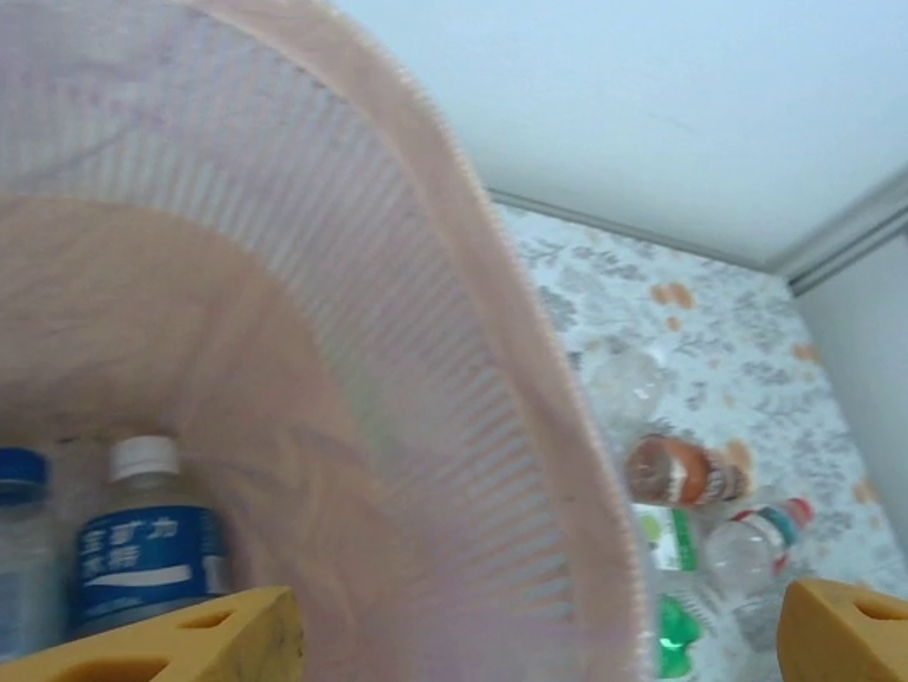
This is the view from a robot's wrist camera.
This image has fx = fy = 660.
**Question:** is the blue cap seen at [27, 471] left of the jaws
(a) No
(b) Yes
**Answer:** b

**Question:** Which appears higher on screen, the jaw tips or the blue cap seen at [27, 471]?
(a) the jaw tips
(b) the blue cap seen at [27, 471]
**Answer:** b

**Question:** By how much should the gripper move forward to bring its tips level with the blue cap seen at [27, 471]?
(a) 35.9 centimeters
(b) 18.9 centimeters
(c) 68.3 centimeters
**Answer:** b

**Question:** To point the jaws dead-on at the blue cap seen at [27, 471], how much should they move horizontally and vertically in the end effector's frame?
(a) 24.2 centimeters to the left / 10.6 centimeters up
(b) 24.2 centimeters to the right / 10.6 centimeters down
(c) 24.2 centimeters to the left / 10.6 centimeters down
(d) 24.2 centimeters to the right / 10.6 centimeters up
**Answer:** c

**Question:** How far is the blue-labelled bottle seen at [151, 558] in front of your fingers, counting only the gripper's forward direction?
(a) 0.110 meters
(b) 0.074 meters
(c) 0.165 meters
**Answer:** c

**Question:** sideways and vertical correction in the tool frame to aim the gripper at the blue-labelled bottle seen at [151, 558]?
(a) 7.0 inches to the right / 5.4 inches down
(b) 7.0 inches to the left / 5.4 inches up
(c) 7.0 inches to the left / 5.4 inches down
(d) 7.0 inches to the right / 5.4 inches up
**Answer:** c

